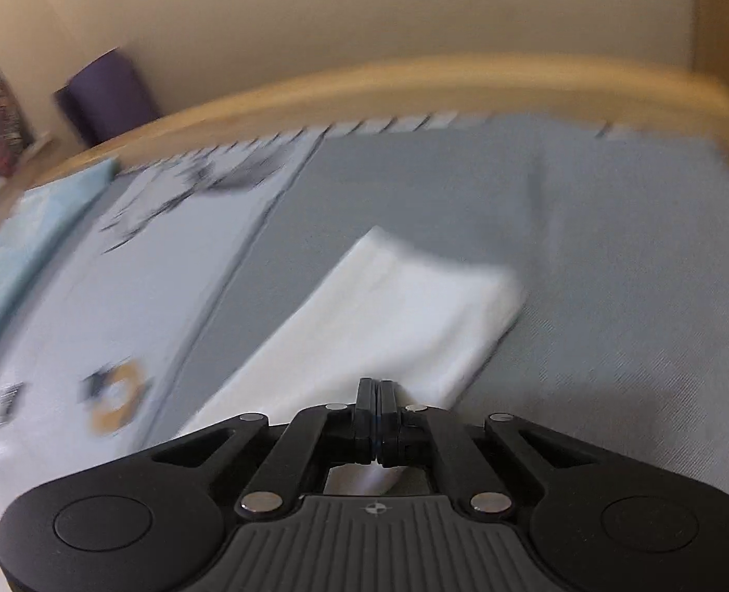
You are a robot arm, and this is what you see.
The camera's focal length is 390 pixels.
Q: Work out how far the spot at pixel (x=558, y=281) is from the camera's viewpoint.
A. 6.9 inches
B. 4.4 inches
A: A
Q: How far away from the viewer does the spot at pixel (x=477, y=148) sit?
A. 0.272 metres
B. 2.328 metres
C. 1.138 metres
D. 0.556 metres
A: A
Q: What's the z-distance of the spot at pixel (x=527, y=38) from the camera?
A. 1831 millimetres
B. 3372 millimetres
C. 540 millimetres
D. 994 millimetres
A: C
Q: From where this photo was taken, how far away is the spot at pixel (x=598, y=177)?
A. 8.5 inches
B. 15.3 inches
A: A
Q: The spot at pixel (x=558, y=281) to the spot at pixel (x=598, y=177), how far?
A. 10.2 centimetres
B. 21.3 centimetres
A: A
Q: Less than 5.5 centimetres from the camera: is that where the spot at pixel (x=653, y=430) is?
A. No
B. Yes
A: A
